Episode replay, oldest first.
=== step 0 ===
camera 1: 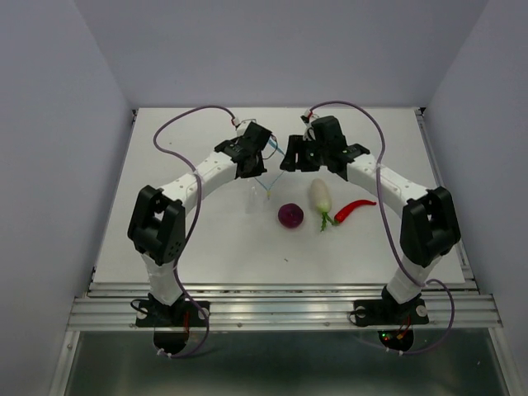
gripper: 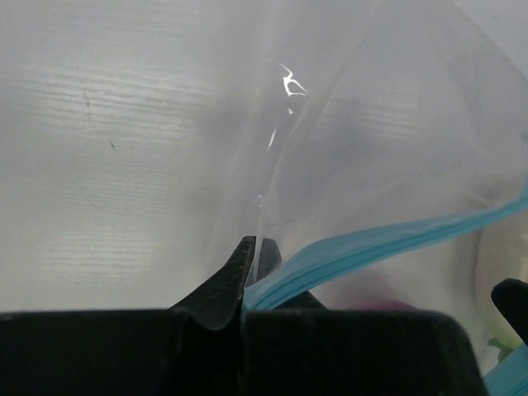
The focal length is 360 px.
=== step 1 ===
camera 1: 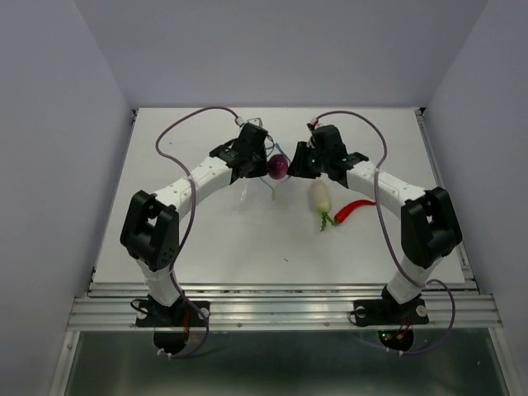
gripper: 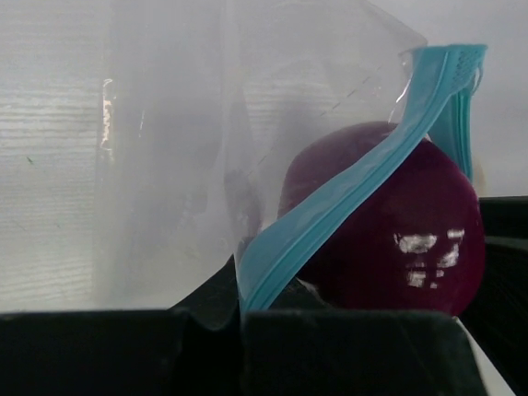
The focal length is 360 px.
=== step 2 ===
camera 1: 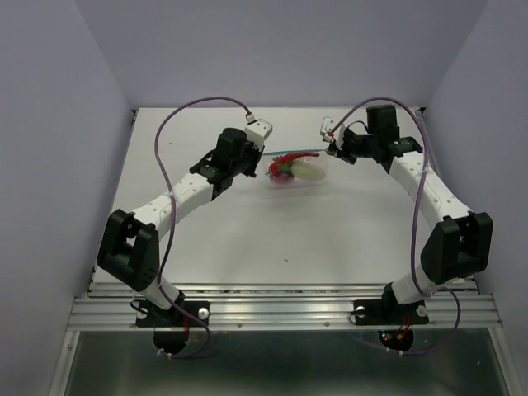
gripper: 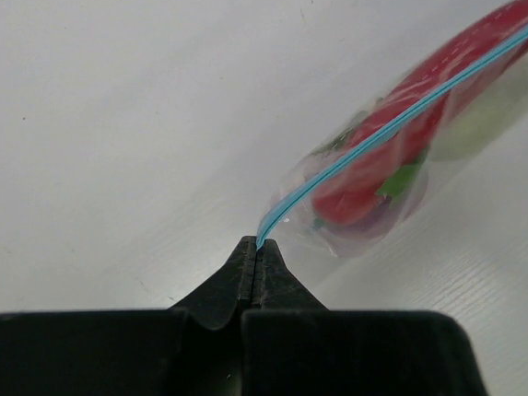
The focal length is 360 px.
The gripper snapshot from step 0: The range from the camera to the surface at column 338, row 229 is 268 mm.
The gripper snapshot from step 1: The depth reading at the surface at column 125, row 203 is 242 mm.
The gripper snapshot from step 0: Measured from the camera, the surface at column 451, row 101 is 254 mm away.
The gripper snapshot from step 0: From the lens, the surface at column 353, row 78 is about 243 mm away.
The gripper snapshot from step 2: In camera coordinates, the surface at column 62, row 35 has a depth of 363 mm.
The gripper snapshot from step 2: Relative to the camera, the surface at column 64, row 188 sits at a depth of 334 mm.
